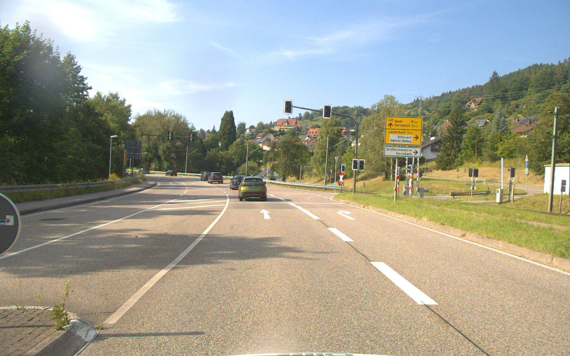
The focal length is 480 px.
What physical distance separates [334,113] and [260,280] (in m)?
29.6

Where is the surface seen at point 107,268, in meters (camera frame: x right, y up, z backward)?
(-2.98, -1.45, -7.87)

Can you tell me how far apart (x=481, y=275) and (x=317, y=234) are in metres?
5.59

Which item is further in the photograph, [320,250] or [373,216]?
[373,216]

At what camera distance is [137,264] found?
831cm

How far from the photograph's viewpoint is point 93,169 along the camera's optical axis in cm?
5625

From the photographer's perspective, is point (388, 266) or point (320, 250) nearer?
point (388, 266)

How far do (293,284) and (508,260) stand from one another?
14.9 ft

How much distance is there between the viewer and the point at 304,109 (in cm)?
3565

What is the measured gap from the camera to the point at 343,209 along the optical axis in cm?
2266

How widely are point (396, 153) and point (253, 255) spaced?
18377mm

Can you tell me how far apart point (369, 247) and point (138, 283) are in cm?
540

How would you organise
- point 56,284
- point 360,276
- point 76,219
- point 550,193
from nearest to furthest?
point 56,284
point 360,276
point 76,219
point 550,193

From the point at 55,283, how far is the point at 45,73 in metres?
29.7

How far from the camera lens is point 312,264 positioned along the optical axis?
833 cm

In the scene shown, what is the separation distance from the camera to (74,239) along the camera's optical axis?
11.2 m

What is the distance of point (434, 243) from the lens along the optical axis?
1127 cm

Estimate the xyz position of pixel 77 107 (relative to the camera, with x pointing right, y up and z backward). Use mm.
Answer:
(-25029, 7638, -56433)

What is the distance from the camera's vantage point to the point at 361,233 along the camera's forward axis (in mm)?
12983

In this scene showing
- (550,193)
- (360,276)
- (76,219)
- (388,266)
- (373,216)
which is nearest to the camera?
(360,276)

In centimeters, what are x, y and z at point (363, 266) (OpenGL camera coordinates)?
(127, -149, -823)

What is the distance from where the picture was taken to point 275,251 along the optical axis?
9631 millimetres

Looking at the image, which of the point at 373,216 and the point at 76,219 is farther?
the point at 373,216
